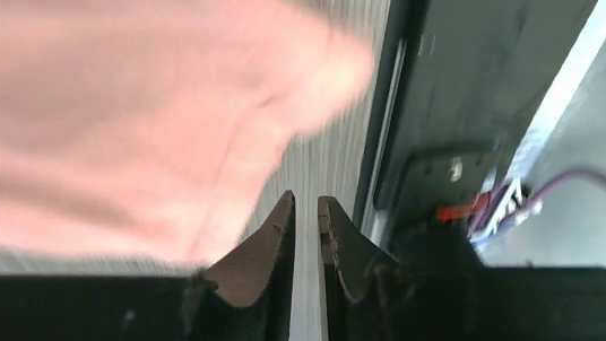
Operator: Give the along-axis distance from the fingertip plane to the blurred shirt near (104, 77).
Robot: Around 2.9 inches to go.
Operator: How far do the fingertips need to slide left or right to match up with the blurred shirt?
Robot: I'd say 3.7 inches left.
